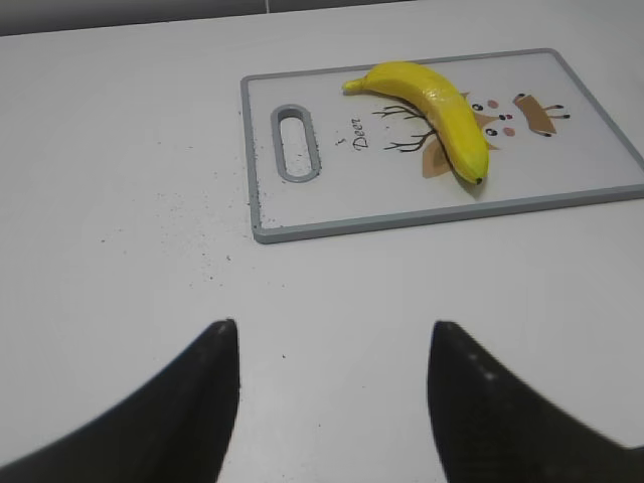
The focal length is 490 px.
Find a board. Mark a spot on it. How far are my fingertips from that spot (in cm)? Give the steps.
Where the fingertips would meet: at (333, 360), depth ~ 12.0 cm
Board: at (331, 191), depth ~ 43.5 cm
Ahead = object depth - fingertip depth = 43.5 - 12.0 = 31.5 cm
Right of the fingertips ~ 0.4 cm
Down from the fingertips ~ -6.4 cm
Straight-line distance = sqrt(ahead**2 + right**2 + down**2) = sqrt(31.5**2 + 0.4**2 + (-6.4)**2) = 32.1 cm
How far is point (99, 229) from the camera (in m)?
0.422
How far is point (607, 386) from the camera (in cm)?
32.7
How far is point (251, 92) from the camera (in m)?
0.527
